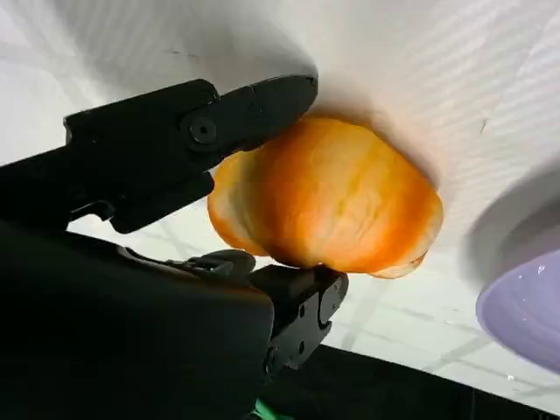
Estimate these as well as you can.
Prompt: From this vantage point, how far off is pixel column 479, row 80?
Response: ~0.100 m.

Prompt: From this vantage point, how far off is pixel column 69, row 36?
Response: ~0.140 m.

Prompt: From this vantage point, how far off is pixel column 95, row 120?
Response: ~0.067 m.

